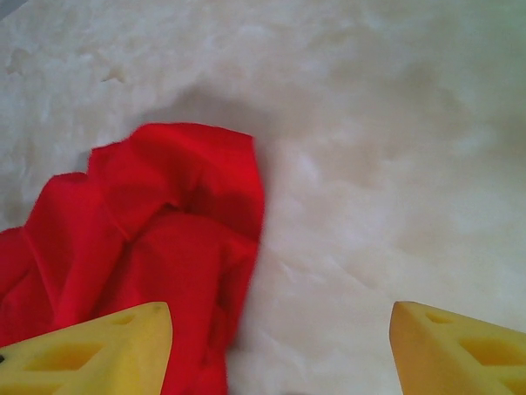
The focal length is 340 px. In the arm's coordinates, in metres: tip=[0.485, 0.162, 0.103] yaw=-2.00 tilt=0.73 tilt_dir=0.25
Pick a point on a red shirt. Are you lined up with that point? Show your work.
Red shirt: pixel (165, 229)
Spot straight below the gripper: (367, 273)
Offset right in the image ≈ -0.099 m
Offset up in the image ≈ 0.023 m
Image right, in the arm's axes = (cos(yaw), sin(yaw)) = (cos(-2.00), sin(-2.00)) = (-0.416, -0.909)
Image up, in the arm's axes = (-sin(yaw), cos(yaw)) = (0.909, -0.416)
Move = offset right * image right + offset up * image up = -0.099 * (-0.416, -0.909) + 0.023 * (0.909, -0.416) = (0.062, 0.080) m
New position = tip + move = (0.485, 0.162) + (0.062, 0.080) = (0.547, 0.242) m
Distance to move = sqrt(0.062^2 + 0.080^2) = 0.101 m
Lined up (within 0.02 m)? 0.101 >= 0.02, so no
